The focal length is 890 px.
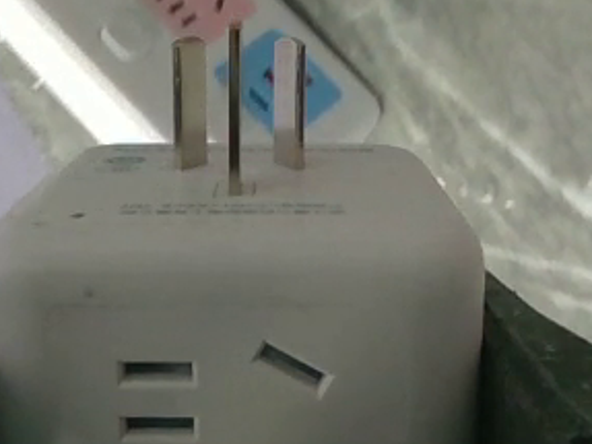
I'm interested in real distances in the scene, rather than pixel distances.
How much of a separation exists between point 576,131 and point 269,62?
0.10m

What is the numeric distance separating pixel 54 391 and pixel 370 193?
0.139 ft

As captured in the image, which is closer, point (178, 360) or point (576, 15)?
point (178, 360)

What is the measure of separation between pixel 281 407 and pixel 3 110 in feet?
1.84

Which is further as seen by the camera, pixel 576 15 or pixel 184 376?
pixel 576 15

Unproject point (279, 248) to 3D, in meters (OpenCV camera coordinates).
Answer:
(-0.002, 0.003, 0.093)

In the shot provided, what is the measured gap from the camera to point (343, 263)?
0.09 metres

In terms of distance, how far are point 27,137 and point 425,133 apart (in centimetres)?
39.3

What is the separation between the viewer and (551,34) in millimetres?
241

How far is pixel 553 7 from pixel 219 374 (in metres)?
0.18

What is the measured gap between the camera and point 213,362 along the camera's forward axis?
9.4 cm

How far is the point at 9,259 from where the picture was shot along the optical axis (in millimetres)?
94

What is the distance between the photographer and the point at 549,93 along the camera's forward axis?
0.830ft

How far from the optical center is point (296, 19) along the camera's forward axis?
0.31 meters

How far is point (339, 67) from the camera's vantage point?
309 mm

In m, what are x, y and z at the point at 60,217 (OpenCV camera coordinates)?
(-0.026, -0.001, 0.097)

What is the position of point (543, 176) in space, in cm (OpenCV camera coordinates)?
(7.5, -1.4, 27.2)

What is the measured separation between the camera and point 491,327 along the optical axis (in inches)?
4.23

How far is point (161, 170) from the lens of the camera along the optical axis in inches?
4.57

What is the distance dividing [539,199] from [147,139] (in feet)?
0.40
